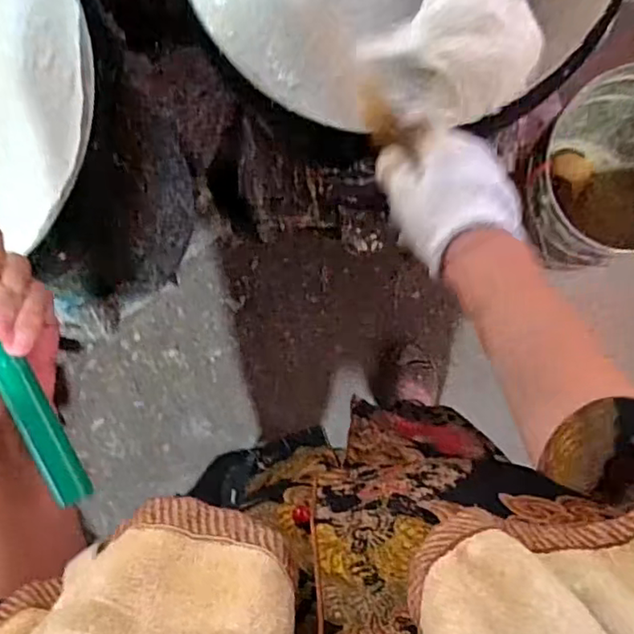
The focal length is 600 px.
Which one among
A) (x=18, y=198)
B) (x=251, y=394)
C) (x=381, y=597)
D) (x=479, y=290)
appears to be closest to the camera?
(x=381, y=597)

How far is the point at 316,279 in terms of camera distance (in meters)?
1.467

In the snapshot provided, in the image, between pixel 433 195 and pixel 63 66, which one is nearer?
pixel 433 195

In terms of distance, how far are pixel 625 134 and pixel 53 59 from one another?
3.756 feet

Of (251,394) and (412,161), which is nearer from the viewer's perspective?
(412,161)

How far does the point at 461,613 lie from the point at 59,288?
0.674 m

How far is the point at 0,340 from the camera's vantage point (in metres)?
0.299

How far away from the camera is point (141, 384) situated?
4.910 feet

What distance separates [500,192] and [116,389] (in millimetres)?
1233

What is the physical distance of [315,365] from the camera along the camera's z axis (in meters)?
1.469

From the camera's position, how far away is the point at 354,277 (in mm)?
1452

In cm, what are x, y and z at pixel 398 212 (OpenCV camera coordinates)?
(6.0, -7.1, 49.0)

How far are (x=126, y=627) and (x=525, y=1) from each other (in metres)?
0.574

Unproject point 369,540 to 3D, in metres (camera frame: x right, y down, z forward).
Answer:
(0.025, 0.111, 0.278)

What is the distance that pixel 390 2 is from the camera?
0.575 metres

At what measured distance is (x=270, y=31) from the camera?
58.3 centimetres

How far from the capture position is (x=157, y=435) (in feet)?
4.882

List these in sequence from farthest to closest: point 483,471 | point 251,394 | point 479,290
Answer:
point 251,394
point 483,471
point 479,290

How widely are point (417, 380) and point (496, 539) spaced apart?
3.893 ft

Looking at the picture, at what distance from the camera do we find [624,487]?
0.358 meters

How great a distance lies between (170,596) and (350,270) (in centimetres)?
125.5

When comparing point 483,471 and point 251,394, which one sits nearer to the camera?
point 483,471

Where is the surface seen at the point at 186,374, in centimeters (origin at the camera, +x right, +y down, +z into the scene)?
(-33.2, 16.3, 148.9)
